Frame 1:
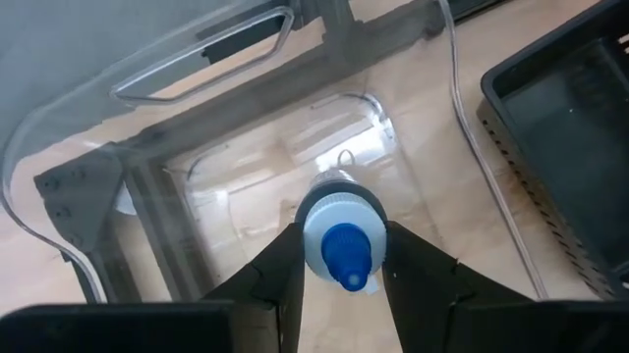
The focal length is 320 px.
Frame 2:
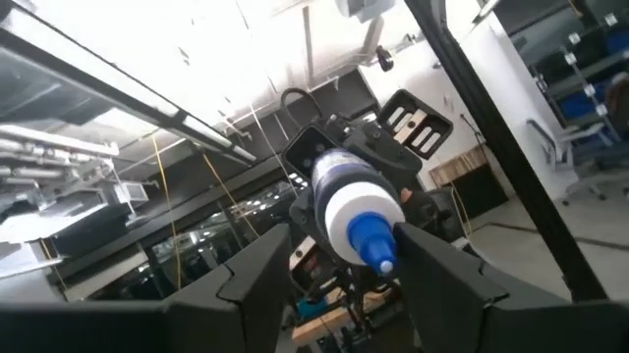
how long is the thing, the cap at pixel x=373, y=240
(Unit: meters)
0.020 metres
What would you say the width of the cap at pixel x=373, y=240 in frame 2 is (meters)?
0.012 metres
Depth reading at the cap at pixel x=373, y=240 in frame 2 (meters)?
0.095 metres
